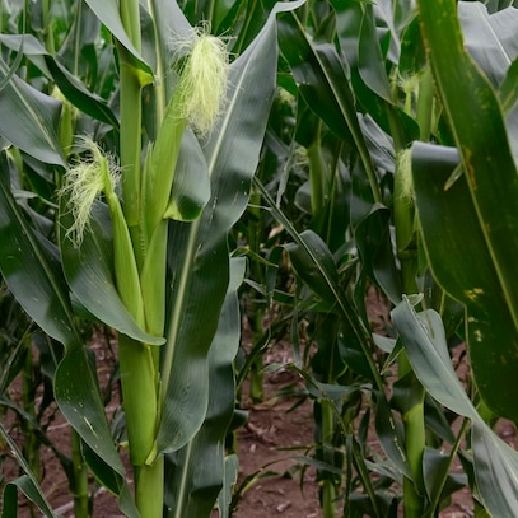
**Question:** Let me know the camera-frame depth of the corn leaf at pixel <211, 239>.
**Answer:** 132 cm

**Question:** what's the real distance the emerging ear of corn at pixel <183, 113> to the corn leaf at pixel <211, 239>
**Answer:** 18 cm

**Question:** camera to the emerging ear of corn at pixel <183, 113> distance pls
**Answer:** 121 cm

